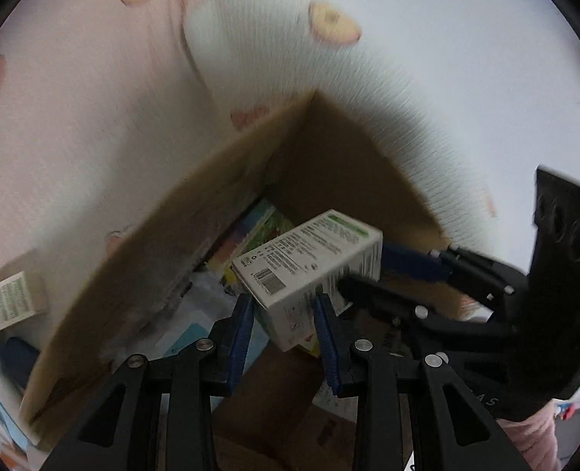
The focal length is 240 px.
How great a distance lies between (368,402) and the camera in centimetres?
5.2

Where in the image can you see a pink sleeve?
[530, 437]

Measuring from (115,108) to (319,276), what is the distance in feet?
0.951

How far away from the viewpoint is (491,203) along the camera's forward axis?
213 millimetres

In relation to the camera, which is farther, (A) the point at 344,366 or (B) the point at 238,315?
(B) the point at 238,315

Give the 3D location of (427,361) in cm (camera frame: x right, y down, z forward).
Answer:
(4.9, 4.4, 6.4)

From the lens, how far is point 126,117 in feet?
0.688

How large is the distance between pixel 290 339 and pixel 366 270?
6.4 cm

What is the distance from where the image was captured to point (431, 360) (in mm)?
64

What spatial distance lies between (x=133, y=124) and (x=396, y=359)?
0.329 metres

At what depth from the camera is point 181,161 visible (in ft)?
0.872

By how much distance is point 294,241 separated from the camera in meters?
0.148

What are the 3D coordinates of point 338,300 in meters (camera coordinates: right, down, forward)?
(0.029, 0.039, 0.138)

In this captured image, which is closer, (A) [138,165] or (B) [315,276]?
(B) [315,276]

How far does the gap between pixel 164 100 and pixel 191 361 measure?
0.907 ft

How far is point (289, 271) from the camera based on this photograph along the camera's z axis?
12.8cm

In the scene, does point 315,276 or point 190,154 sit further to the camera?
point 190,154

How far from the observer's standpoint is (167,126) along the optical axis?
24.2 centimetres

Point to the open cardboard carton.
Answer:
[331,156]
